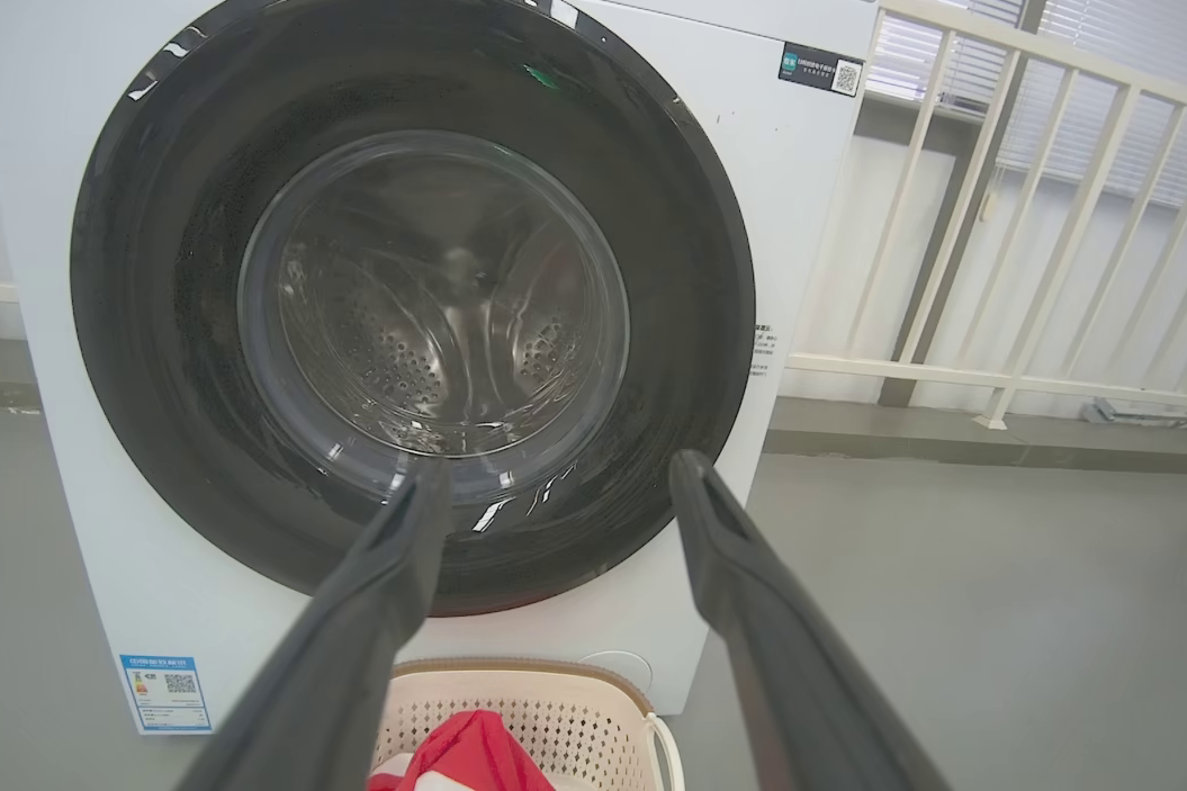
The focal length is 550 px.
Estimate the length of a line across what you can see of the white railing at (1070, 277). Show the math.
Physical span ~ 92.3 cm
Opposite edges: (1041, 392), (1126, 67)
Span in the image = sqrt((1126 - 1041)**2 + (392 - 67)**2) = 336 px
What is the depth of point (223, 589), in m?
0.490
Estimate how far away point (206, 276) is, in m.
0.383
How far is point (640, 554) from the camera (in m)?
0.547
